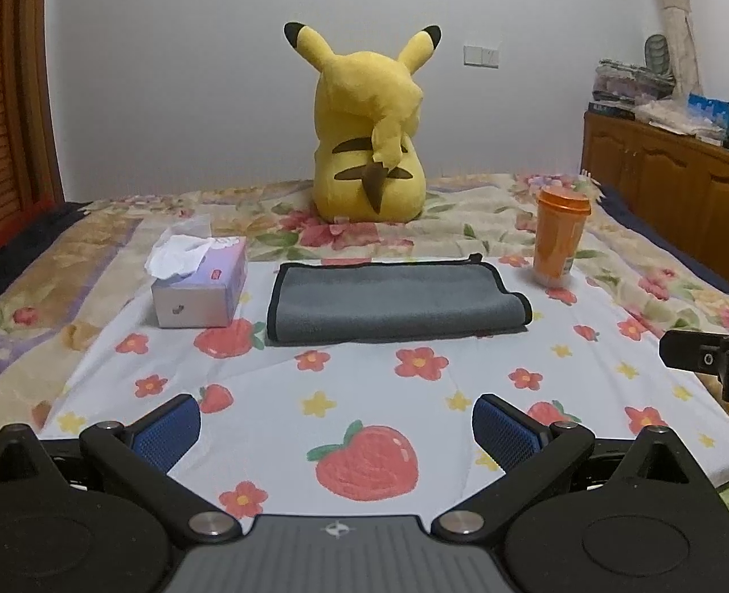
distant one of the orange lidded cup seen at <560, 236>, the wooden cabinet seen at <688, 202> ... the wooden cabinet
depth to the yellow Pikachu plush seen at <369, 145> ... 79.6cm
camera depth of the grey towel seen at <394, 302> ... 50.1cm
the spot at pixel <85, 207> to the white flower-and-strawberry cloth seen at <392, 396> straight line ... 94.1cm
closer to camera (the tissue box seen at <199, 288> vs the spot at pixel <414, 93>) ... the tissue box seen at <199, 288>
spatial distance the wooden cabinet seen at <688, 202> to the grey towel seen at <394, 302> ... 142.3cm
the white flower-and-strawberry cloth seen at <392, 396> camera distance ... 37.5cm
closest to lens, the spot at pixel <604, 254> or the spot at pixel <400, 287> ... the spot at pixel <400, 287>
